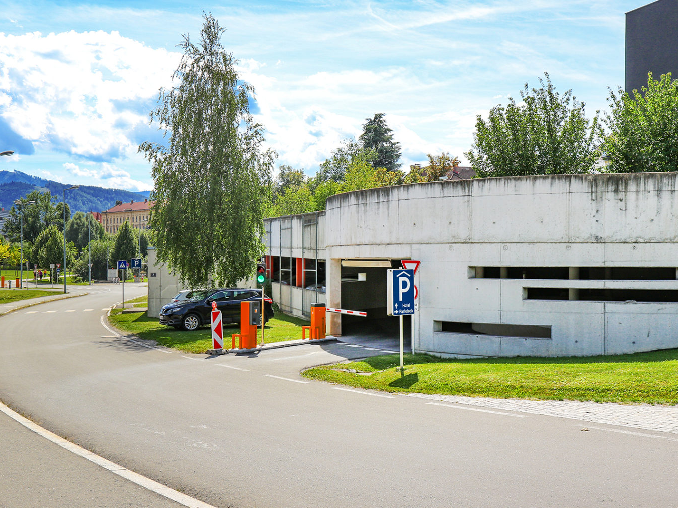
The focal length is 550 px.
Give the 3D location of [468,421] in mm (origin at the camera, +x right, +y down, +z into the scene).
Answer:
(1922, 2484, 8281)

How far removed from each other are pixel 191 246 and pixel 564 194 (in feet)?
55.1

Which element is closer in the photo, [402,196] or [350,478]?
[350,478]

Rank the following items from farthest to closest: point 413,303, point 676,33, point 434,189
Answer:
1. point 676,33
2. point 434,189
3. point 413,303

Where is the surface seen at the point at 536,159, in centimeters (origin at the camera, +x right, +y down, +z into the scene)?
(917, -438, 2594)

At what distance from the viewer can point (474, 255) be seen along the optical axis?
1475 centimetres

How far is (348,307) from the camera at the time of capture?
85.2 feet

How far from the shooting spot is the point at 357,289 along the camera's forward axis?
1046 inches

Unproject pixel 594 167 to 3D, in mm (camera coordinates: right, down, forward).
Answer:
(12452, -4220, 27339)

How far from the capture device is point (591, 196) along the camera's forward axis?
13.8 meters

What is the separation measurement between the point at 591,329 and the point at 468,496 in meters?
9.79

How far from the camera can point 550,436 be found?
7.33 meters

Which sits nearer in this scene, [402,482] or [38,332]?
[402,482]

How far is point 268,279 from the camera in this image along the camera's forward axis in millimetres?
32881

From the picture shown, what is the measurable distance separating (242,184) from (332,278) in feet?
28.4

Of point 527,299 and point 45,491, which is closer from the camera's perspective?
point 45,491

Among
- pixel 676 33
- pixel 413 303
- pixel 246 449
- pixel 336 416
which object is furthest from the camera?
pixel 676 33

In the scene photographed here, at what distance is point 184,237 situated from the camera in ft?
82.4

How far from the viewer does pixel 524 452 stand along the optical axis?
663 cm

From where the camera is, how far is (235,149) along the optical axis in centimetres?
2597

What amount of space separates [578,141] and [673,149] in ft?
18.0

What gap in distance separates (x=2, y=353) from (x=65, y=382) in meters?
6.57

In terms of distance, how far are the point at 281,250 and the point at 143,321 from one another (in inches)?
308
